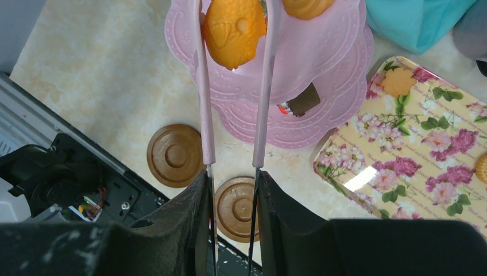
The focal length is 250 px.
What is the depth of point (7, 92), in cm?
48.9
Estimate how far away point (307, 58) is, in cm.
19.8
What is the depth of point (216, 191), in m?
0.414
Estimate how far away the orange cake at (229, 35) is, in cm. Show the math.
Actual span: about 3.2 cm
Edge pixels: (203, 35), (264, 35)
Span in pixels = 264 - 203 = 61 px
Distance from the camera = focal length * actual span / span in pixels = 250 * 3.2 / 61 = 13.1 cm
